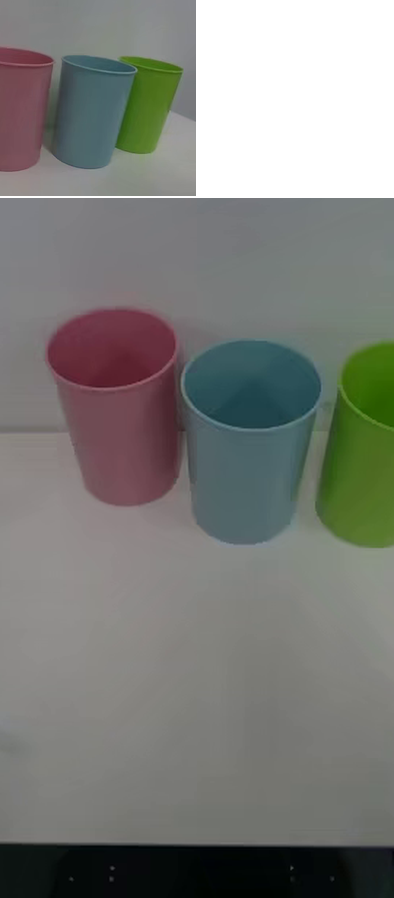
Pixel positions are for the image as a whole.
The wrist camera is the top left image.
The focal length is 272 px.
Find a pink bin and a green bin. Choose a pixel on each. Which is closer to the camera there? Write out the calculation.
Pink bin: pixel (10, 109), depth ≈ 49.9 cm
Green bin: pixel (146, 105), depth ≈ 64.8 cm
Comparison: 49.9 < 64.8
Answer: pink bin
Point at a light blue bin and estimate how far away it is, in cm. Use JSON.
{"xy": [94, 112], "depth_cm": 55.0}
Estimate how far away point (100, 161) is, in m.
0.611
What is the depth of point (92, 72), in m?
0.513
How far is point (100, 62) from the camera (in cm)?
65.2
